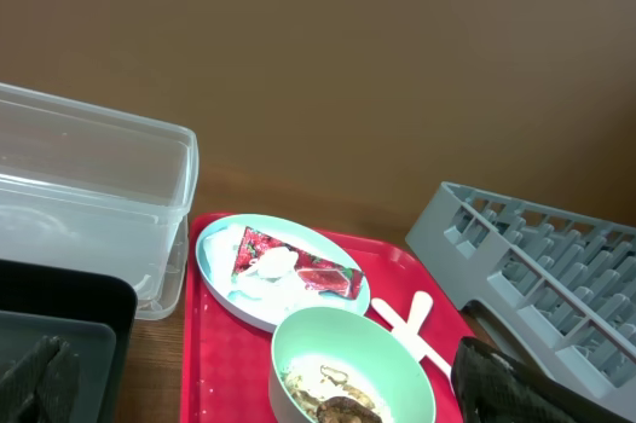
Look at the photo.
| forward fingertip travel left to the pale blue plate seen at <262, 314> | 0.205 m |
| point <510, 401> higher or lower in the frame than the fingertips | lower |
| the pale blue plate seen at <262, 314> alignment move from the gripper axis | left: 0.002 m; down: 0.158 m |
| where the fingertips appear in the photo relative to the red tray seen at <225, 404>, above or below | above |
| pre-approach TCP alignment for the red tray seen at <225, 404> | left: 0.027 m; down: 0.165 m |
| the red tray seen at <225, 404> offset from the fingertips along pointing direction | 0.118 m |
